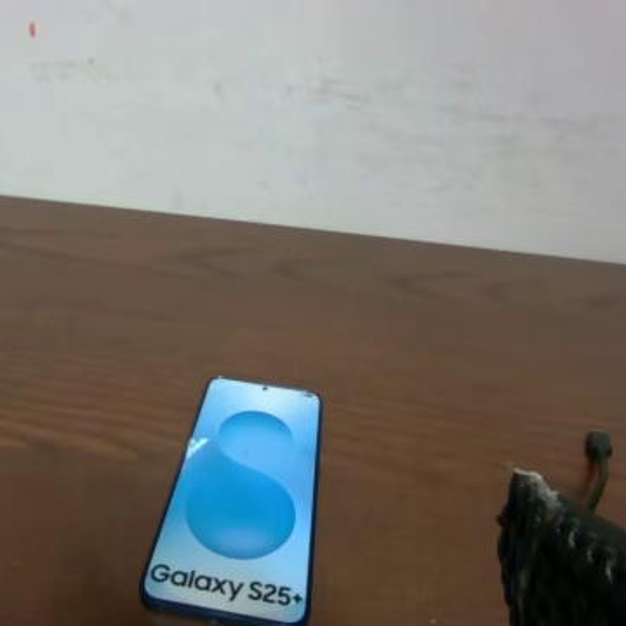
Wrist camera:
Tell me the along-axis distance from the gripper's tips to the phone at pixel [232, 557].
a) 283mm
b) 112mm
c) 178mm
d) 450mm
b)
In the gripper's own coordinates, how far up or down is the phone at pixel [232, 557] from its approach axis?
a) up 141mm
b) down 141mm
b)
